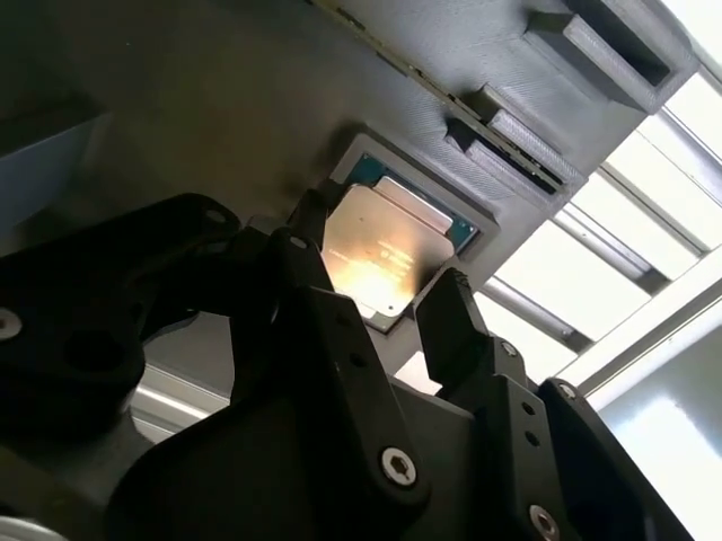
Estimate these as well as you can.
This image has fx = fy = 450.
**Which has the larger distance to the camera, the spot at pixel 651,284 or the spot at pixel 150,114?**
When the spot at pixel 651,284 and the spot at pixel 150,114 are compared by camera distance, the farther is the spot at pixel 651,284.

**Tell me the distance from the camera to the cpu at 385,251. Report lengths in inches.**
Relative to the camera, the cpu at 385,251 sits at a depth of 6.0 inches.

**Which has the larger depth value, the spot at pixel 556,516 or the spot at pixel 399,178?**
When the spot at pixel 556,516 and the spot at pixel 399,178 are compared by camera distance, the farther is the spot at pixel 399,178.

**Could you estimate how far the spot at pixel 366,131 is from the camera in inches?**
Relative to the camera, the spot at pixel 366,131 sits at a depth of 5.6 inches.

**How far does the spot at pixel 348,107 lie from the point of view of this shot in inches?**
In camera coordinates, the spot at pixel 348,107 has a depth of 5.5 inches.

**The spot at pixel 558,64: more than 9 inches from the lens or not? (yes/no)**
No.

